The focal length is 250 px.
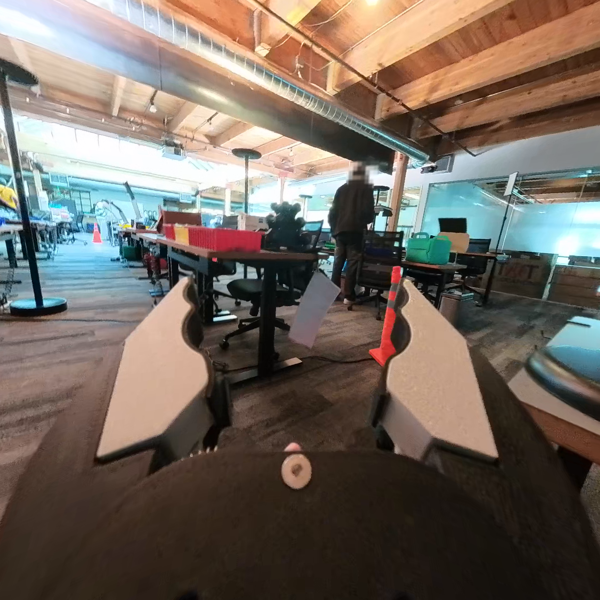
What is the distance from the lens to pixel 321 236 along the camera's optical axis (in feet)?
15.61

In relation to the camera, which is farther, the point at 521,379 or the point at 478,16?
the point at 478,16

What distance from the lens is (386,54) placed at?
3137 mm

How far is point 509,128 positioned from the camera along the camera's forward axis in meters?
5.00

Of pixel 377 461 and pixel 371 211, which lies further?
pixel 371 211

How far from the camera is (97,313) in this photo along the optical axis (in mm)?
2398

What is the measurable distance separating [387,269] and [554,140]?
186.78 inches

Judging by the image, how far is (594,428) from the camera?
0.27m

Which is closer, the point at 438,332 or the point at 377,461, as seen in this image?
the point at 377,461

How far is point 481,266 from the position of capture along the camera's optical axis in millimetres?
4256

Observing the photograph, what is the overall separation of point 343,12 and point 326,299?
3654mm

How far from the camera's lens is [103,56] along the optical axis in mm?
2585

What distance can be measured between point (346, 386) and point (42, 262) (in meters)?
5.92

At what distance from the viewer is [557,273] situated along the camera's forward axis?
4.89m

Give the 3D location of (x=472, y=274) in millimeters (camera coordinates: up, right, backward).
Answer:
(451, 3094, -4512)

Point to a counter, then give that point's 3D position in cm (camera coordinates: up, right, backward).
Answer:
(259, 255), at (22.5, -20.1, -126.2)

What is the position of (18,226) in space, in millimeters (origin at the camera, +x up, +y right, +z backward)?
(802, -3072, -2745)

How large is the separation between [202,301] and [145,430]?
2.37 m
